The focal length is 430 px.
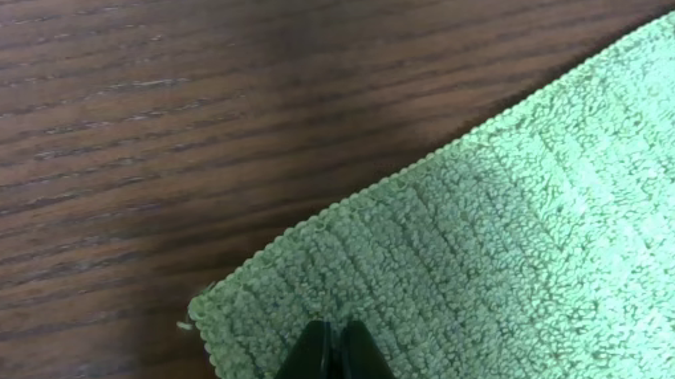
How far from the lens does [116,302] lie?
0.313 feet

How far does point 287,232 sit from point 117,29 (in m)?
0.068

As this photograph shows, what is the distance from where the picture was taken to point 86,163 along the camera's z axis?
0.101 m

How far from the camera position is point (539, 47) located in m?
0.118

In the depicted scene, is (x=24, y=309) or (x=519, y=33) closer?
(x=24, y=309)

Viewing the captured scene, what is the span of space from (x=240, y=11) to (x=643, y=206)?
0.118 meters

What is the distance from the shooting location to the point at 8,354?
0.299 ft

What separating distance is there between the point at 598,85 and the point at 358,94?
2.60 inches

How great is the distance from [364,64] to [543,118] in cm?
4.9

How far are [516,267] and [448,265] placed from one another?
0.017m

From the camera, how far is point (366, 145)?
10.8cm

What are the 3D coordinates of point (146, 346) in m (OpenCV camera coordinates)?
(-0.042, 0.035, 0.094)

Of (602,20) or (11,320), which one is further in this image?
(602,20)

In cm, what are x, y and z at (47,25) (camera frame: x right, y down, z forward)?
(-7.4, -4.2, 10.8)

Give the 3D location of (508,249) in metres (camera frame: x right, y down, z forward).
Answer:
(0.043, 0.015, 0.107)

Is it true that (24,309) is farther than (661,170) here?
No

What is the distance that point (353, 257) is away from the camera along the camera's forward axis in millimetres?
102

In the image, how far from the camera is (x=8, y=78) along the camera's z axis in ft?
0.342

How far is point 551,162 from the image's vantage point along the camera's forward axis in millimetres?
112

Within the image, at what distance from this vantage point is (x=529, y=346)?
0.104 meters
